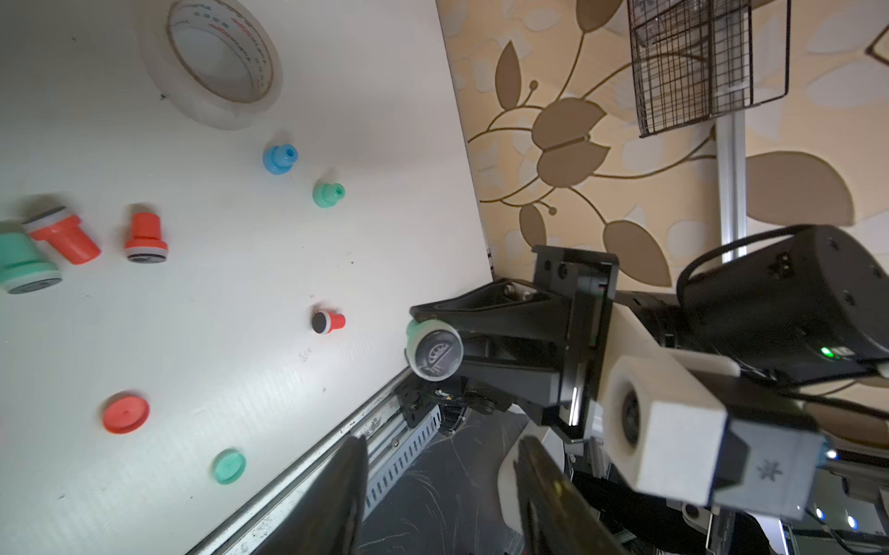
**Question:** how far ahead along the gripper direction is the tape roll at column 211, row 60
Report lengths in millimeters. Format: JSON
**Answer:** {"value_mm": 296}

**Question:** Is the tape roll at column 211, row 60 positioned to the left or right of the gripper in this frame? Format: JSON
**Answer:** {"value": "left"}

